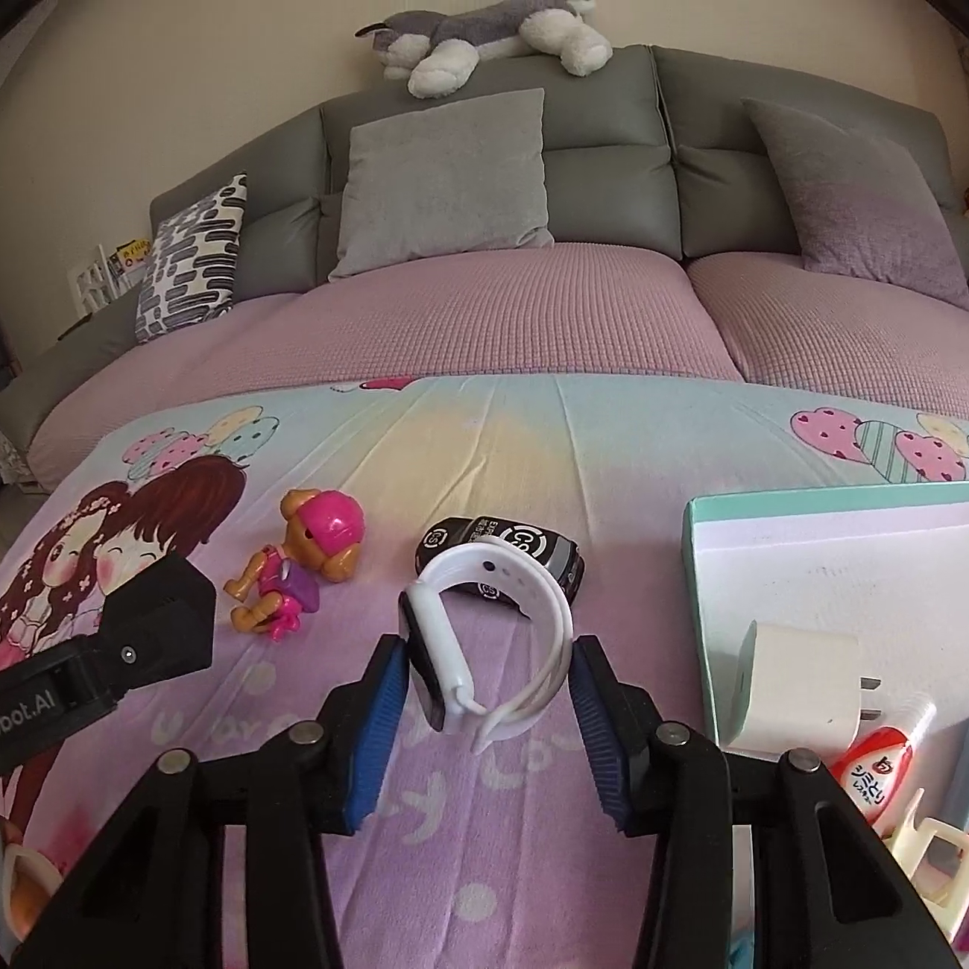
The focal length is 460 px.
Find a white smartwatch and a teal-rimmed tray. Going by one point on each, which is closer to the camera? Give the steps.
White smartwatch: pixel (438, 651), depth ≈ 10.8 cm
Teal-rimmed tray: pixel (870, 497), depth ≈ 15.1 cm
Depths: 10.8 < 15.1
Closer to the camera: white smartwatch
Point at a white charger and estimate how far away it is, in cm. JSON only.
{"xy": [799, 685], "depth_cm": 11.1}
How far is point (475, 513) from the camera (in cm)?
22.8
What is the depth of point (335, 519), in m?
0.200
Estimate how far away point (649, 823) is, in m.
0.061
